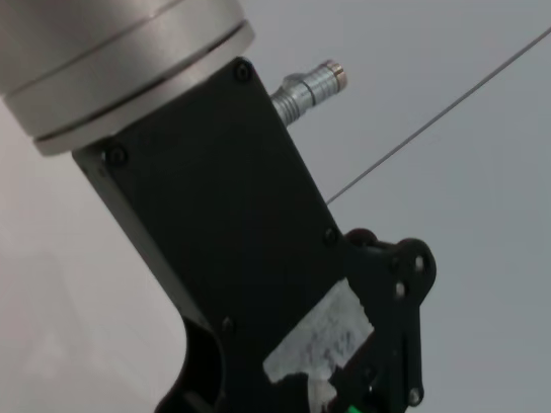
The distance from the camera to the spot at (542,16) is 46.0 centimeters.
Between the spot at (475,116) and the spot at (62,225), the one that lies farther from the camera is the spot at (475,116).
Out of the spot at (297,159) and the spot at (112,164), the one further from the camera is the spot at (297,159).
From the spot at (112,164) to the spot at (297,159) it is 4.8 centimeters.
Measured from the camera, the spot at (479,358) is 42.4 centimeters away.
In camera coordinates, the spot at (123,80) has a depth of 12.6 centimeters.
